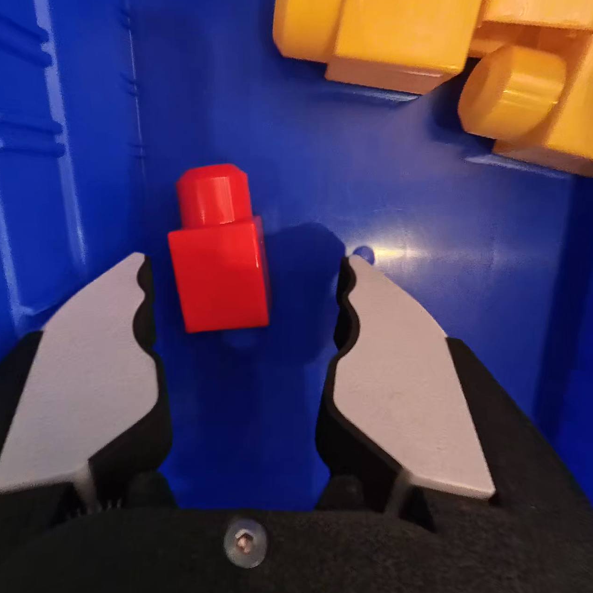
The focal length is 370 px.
Prompt: is the surface at (x=70, y=432) more distant from the lens than the surface at (x=59, y=60)
Response: no

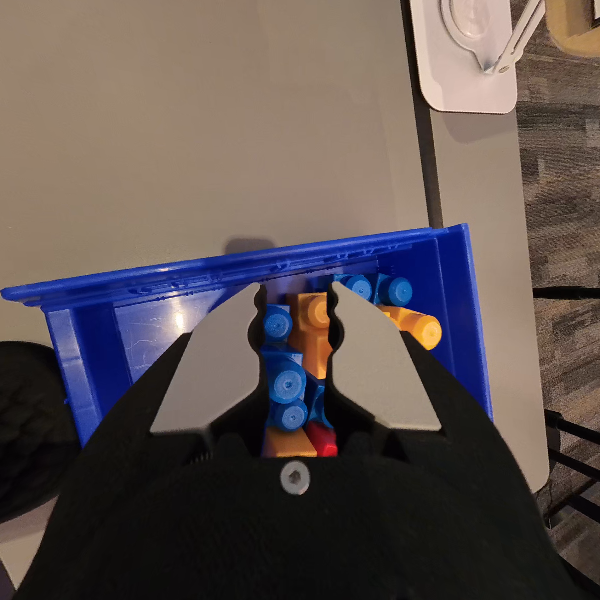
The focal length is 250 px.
Prompt: is the surface at (x=364, y=257) more distant from the lens than the surface at (x=269, y=355)
Response: yes

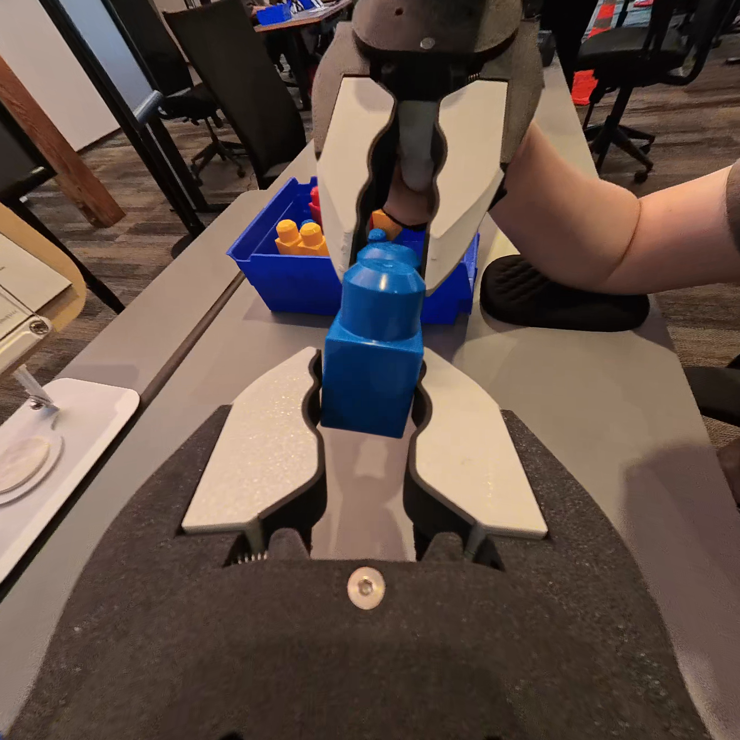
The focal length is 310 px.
Prompt: is the surface at (x=679, y=56) more distant from the lens than the surface at (x=441, y=229)
Response: yes

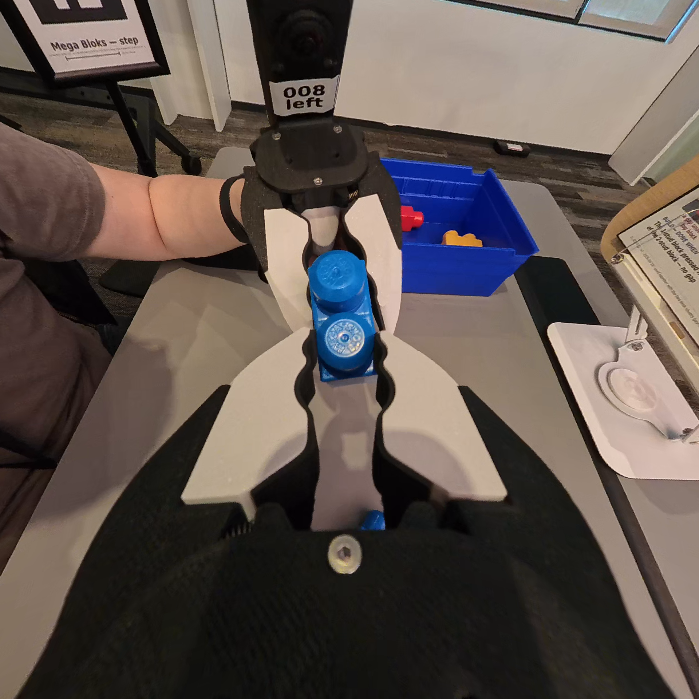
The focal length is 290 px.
Prompt: is the surface at (x=440, y=109) more distant from the lens than the surface at (x=321, y=283)
Response: yes

